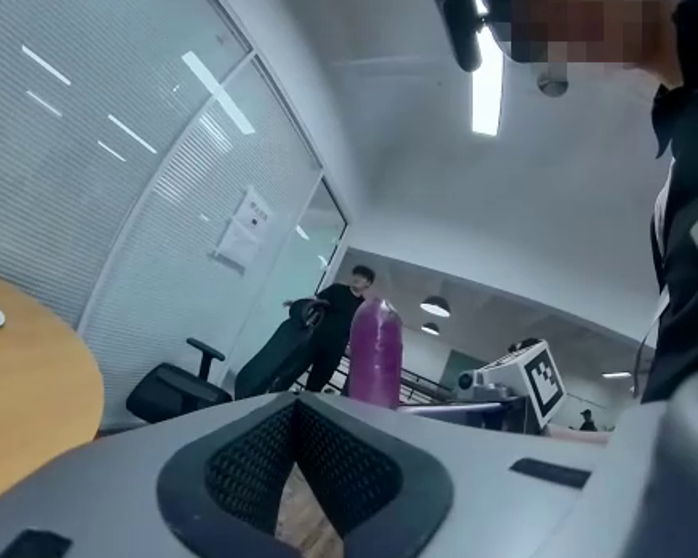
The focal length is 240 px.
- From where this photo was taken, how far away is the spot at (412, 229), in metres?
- Close to 2.661 metres.
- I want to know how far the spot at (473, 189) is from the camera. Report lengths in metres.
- Close to 2.625 metres.
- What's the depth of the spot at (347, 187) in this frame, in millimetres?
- The camera is 2490 millimetres from the spot at (347, 187).
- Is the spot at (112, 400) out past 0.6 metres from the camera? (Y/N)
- Y.
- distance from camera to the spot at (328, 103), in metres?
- Depth: 1.792 metres.
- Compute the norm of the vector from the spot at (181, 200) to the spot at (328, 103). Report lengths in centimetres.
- About 155.1 centimetres apart.
